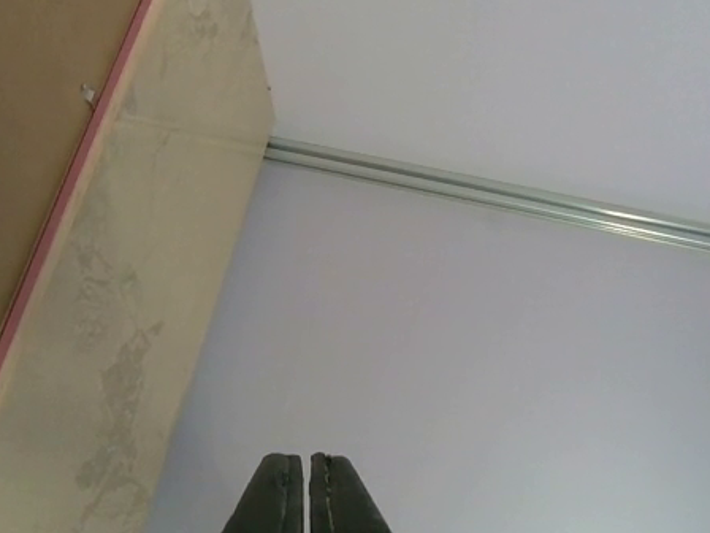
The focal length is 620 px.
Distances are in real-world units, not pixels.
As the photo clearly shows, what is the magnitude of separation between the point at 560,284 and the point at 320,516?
0.836 meters

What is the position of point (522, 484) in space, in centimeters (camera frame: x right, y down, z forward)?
(20.4, 26.7, 77.7)

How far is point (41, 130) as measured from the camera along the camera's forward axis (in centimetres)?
33.1

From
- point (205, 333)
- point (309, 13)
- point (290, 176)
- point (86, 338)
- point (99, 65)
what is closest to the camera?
point (99, 65)

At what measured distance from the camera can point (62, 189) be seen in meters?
0.361

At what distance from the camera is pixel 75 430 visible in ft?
1.541

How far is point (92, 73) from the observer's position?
14.48 inches

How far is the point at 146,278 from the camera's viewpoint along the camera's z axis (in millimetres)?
545

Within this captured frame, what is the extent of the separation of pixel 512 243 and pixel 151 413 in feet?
1.738

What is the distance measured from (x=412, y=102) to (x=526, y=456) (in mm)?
458

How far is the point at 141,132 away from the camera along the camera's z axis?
0.472 metres

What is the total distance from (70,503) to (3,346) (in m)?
0.224

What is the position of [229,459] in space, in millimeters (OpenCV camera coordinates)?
(-160, 244, 772)

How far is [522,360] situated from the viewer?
0.827 m

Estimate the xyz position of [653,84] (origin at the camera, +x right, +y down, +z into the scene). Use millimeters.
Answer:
(298, -182, 646)

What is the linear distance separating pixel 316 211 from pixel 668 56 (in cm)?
46.7

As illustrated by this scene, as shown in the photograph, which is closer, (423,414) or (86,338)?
(86,338)

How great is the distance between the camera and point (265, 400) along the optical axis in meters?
0.799

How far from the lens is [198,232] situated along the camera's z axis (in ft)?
2.144

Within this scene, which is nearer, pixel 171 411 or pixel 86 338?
pixel 86 338

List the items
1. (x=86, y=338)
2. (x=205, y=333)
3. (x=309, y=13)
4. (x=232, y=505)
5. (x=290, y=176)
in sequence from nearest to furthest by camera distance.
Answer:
(x=86, y=338) < (x=309, y=13) < (x=232, y=505) < (x=205, y=333) < (x=290, y=176)

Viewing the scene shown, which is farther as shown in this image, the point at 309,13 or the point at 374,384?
the point at 374,384

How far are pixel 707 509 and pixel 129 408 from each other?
0.685 meters
